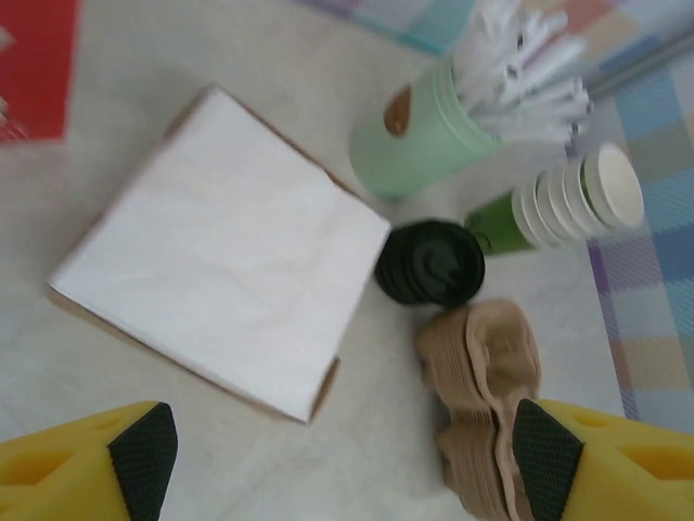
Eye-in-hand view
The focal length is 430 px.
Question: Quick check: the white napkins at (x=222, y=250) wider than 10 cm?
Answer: Yes.

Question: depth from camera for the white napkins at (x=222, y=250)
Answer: 320 mm.

